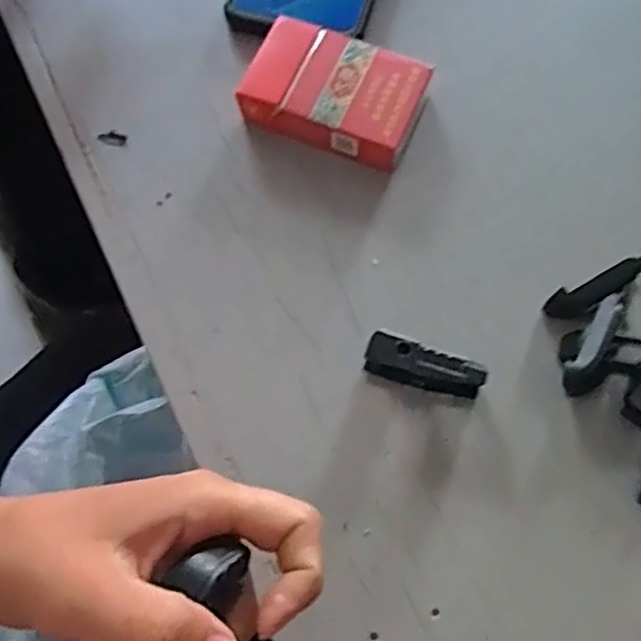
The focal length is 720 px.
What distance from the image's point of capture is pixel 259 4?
15.43 inches

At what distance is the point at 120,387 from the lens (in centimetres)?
48.0

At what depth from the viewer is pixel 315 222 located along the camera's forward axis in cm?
35.5

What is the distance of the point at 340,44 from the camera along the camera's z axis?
36.5cm

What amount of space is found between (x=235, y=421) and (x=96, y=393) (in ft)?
0.567

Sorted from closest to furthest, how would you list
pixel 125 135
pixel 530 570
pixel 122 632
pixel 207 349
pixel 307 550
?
pixel 122 632 < pixel 307 550 < pixel 530 570 < pixel 207 349 < pixel 125 135

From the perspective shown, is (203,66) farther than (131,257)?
Yes

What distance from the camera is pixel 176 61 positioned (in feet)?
1.282

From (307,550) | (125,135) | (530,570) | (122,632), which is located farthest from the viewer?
(125,135)

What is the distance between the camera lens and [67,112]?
1.266 ft

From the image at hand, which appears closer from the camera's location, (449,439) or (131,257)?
(449,439)

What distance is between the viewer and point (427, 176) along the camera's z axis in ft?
1.216

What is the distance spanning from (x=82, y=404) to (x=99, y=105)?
0.609 feet

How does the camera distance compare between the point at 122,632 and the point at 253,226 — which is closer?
the point at 122,632

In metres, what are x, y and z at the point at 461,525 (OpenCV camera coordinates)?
(0.060, 0.086, 0.305)

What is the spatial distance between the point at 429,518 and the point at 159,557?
11.9 cm

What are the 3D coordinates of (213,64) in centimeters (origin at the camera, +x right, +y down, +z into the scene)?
(-5.9, -14.1, 38.9)

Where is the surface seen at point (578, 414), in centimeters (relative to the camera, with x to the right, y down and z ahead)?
(11.5, 4.2, 31.8)

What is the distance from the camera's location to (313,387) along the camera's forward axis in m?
0.331

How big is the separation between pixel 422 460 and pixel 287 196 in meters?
0.146

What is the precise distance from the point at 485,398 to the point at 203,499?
140 mm

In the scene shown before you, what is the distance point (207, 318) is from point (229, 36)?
0.166 metres

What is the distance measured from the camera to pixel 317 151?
370mm
